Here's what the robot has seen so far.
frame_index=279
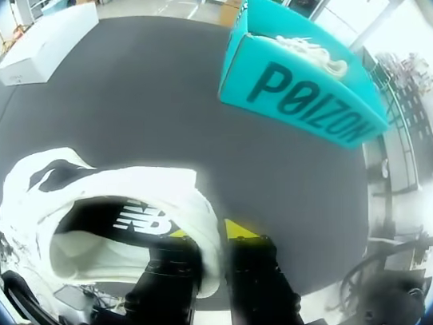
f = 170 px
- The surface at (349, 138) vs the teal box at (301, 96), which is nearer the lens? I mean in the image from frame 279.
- Closer: the teal box at (301, 96)
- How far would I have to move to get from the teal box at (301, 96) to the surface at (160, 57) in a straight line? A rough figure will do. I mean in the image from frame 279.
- About 31 centimeters apart.
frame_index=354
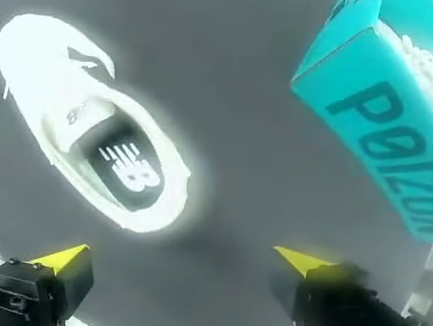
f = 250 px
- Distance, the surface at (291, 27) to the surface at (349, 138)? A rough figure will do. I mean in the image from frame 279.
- About 34 centimeters.
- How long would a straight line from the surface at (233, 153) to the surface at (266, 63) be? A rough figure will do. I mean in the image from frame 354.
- They're about 13 centimeters apart.
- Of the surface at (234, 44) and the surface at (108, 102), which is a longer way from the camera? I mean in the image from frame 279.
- The surface at (108, 102) is further.
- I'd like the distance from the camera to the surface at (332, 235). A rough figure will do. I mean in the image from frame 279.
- About 30 centimeters from the camera.
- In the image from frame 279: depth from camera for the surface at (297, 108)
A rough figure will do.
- It's about 28 centimeters away.
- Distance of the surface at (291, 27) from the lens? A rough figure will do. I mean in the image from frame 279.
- Maybe 33 centimeters.
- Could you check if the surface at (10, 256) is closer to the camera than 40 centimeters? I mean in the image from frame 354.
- yes
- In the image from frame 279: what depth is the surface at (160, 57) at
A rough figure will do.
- It's roughly 32 centimeters from the lens.
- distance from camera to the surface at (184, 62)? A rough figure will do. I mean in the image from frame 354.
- Maybe 28 centimeters.
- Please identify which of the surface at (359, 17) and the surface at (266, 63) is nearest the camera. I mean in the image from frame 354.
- Looks like the surface at (359, 17).
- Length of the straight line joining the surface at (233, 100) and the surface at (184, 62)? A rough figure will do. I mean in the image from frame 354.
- approx 7 centimeters
